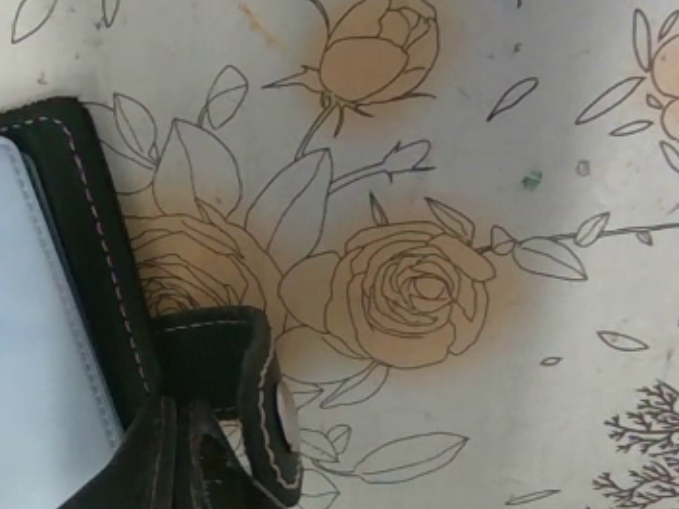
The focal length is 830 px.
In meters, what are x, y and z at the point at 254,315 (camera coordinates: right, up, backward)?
(-0.015, -0.011, -0.145)

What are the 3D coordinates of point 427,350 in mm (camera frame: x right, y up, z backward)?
(14, -17, -146)

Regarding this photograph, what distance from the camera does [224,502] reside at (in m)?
0.093

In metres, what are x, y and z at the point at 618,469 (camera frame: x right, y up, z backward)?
(0.047, -0.037, -0.150)

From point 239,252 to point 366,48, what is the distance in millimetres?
39

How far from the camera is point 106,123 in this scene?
0.452 feet

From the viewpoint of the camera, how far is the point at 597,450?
0.150m

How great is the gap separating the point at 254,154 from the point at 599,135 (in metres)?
0.052

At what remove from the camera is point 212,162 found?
139 mm

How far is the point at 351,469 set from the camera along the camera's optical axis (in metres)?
0.152

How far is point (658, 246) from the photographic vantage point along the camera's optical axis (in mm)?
140

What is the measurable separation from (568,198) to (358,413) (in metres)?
0.050

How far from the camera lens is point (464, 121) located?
13.6 cm

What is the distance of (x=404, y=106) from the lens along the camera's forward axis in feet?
0.446

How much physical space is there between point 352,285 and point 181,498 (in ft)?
0.190

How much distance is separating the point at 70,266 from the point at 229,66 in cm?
4.3

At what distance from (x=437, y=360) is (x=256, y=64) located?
0.058 meters

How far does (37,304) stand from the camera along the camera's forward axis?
0.140 metres
